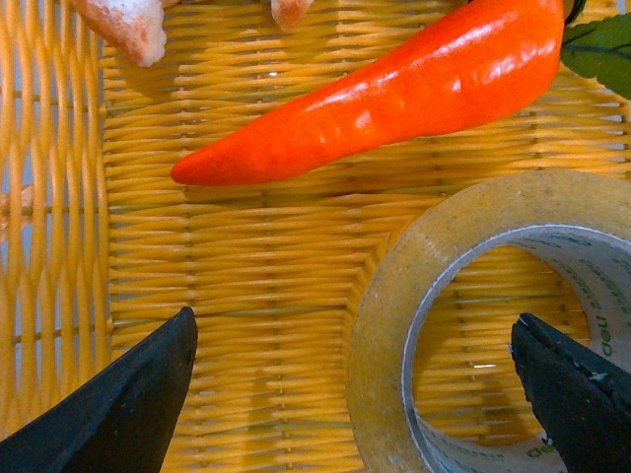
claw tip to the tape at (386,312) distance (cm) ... 1
